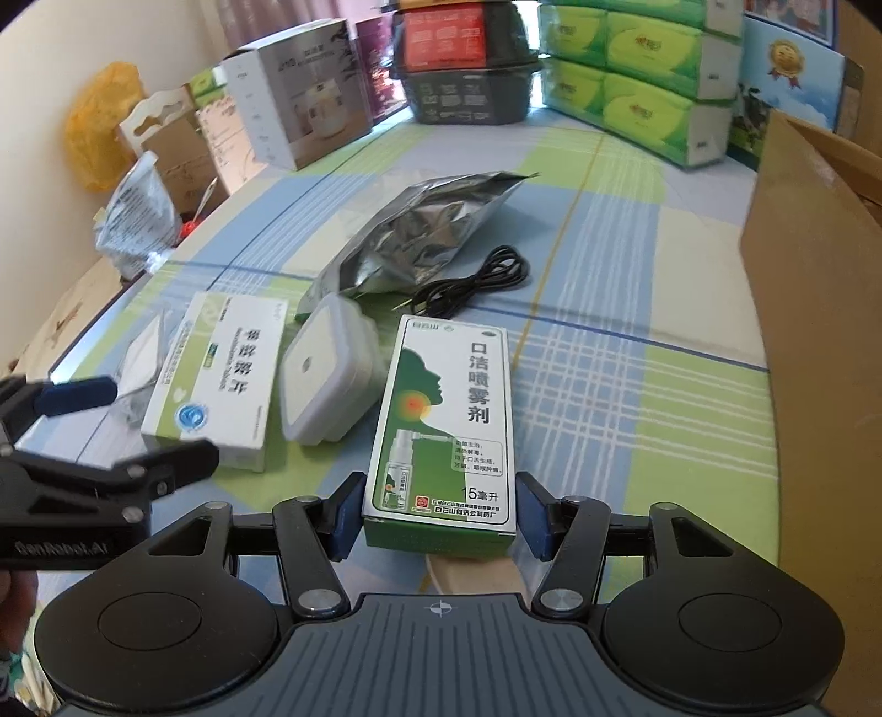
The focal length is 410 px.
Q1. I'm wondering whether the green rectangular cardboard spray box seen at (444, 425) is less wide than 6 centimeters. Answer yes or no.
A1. Yes

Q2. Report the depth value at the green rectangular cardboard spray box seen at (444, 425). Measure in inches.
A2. Roughly 5.7 inches from the viewpoint.

